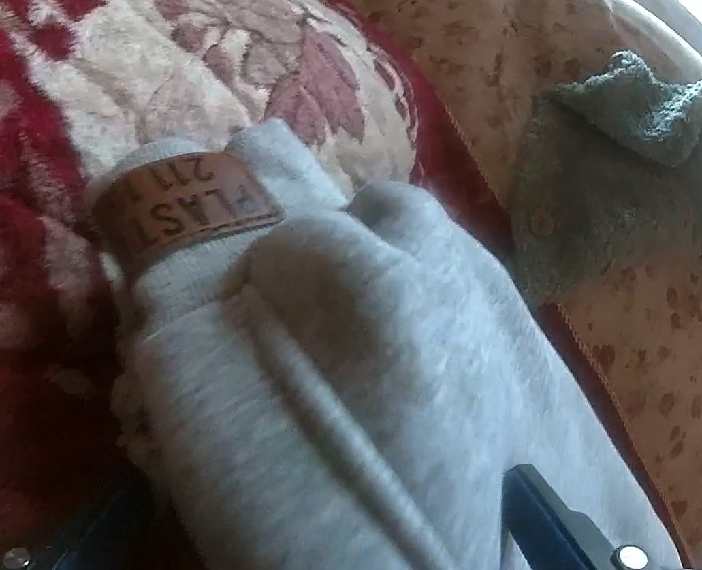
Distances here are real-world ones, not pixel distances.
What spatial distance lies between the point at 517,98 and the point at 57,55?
1.600ft

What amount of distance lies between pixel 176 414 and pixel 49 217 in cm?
9.5

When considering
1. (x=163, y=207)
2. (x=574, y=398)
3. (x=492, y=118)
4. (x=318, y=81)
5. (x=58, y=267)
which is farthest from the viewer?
(x=492, y=118)

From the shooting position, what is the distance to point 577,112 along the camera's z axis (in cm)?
42.8

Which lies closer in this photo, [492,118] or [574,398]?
[574,398]

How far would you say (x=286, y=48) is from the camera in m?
0.225

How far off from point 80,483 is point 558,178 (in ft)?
1.595

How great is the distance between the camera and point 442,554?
0.213 ft

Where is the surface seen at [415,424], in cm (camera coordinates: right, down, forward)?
(1.2, 2.6, 7.4)

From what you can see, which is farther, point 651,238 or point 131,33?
point 651,238

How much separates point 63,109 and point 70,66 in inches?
0.76

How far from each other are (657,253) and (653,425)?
8.15 inches

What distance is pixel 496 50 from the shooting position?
0.472 m

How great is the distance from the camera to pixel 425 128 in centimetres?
40.9

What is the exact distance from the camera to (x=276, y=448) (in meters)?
0.068

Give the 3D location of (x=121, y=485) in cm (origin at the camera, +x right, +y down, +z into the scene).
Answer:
(-5.8, 4.9, 8.4)

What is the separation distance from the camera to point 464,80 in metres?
0.469

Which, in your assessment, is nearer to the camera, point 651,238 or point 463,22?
point 651,238

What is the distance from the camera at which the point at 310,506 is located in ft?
0.206

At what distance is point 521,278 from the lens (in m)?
0.404

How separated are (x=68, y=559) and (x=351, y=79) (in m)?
0.318

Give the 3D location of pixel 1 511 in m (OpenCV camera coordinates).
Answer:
(-0.094, 0.056, 0.069)

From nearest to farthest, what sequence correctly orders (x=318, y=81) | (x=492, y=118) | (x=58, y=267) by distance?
(x=58, y=267), (x=318, y=81), (x=492, y=118)
